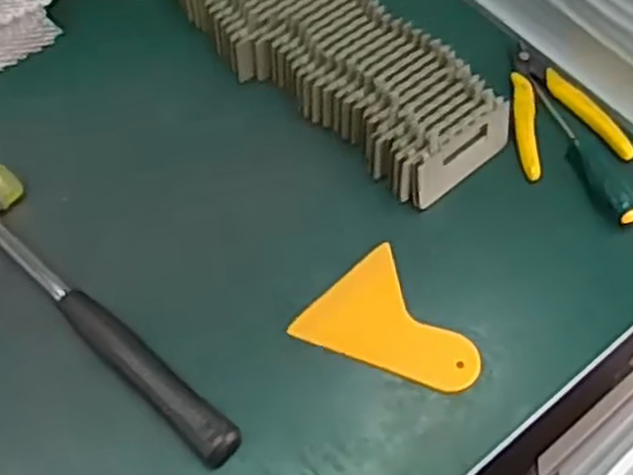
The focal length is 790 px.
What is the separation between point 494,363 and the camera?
1.553 ft

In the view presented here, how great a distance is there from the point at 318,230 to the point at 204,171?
9.5 cm

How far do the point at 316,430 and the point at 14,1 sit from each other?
1.166 feet

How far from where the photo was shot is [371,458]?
0.441 metres

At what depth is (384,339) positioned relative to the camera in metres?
0.475

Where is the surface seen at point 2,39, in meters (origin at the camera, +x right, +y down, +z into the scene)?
(-0.224, -0.141, 0.579)

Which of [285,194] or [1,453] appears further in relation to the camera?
[285,194]

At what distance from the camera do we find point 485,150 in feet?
1.776

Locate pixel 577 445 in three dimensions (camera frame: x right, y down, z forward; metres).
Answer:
(0.195, 0.156, 0.585)

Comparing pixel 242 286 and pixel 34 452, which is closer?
pixel 34 452

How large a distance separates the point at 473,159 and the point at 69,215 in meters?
0.274

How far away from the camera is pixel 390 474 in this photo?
43.7 cm

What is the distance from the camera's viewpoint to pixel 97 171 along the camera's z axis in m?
0.552

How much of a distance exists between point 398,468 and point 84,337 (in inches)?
7.75

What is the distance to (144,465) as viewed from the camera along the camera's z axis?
44.7cm

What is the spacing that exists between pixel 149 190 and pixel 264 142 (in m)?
0.091

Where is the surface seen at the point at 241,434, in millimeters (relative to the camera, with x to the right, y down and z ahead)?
(-42, 112, 454)

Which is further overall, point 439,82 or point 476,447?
point 439,82

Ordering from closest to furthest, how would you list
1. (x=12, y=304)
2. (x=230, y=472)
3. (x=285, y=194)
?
(x=230, y=472) → (x=12, y=304) → (x=285, y=194)

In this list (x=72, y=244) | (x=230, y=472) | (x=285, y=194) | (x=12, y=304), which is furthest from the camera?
(x=285, y=194)

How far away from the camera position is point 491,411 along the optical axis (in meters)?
0.458

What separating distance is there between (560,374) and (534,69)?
0.232 metres

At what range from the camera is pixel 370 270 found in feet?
1.638
